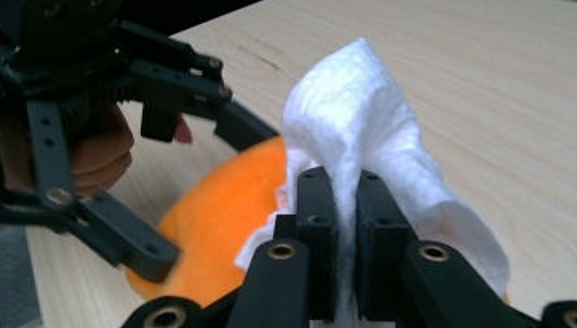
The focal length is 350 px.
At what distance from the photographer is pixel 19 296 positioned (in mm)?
1021

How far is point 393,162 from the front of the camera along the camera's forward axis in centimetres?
10.9

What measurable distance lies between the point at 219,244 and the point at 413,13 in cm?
44.0

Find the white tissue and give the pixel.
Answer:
[363,128]

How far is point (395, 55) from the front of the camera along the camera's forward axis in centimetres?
36.9

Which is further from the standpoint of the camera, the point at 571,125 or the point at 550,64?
the point at 550,64

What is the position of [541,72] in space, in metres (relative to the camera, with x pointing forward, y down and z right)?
(0.310, -0.084, 0.233)

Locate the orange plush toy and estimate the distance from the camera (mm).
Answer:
(219,218), 109 mm

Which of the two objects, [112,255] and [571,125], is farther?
[571,125]

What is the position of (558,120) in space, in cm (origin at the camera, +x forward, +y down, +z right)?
(26.2, -3.4, 21.1)

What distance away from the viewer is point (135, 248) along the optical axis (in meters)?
0.118

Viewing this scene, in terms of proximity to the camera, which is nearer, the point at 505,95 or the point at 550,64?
the point at 505,95

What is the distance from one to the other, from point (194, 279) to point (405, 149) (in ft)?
0.253

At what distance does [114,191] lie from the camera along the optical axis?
0.277 metres

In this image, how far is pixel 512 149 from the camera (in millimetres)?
247

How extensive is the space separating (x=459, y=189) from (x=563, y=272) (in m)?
0.072

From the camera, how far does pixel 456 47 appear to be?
14.35 inches

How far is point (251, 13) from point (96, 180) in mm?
404

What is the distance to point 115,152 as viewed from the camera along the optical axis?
189 millimetres
